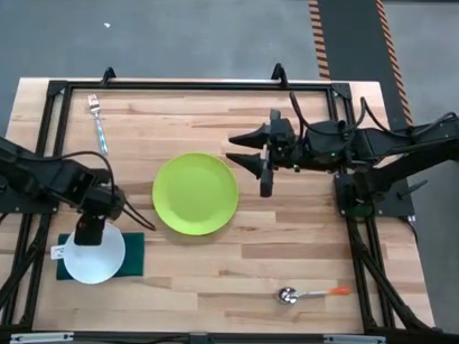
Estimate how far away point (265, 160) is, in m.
0.689
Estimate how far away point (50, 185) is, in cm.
68.1
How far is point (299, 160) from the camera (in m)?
0.672
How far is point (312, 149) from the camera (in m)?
0.626
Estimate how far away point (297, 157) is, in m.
0.666
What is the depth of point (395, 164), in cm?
84.4
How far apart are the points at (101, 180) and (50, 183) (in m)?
0.201
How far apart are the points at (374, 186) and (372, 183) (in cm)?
0.9
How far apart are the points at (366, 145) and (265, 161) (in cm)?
18.4
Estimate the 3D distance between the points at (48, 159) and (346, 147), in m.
0.559
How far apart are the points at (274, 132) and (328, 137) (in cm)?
9.2
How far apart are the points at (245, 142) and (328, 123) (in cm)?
18.5
